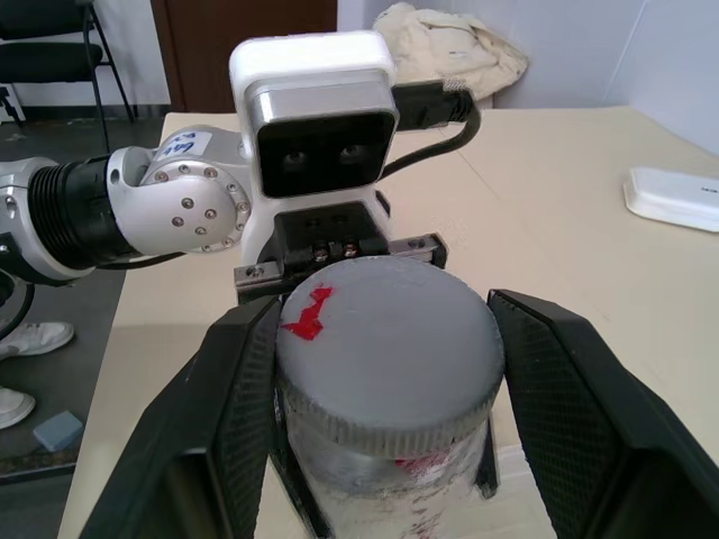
### Which is closer: the lid at pixel 389,352, pixel 153,417?
pixel 153,417

### Camera-to-pixel 431,494 range (cm)? Leave out the unit.
9.5

### From where this photo was taken, how far away is pixel 331,89 (cm)? Leave out the unit.
12.0

### Which has the lower depth value, pixel 278,129 or pixel 524,416?
pixel 524,416

### Could you work out the distance between the lid at pixel 389,352 and pixel 431,494 (cm)? Leave out the unit.
3.4

### How far is pixel 153,417 located from pixel 278,129 (cm)? Leave out the unit.
8.1

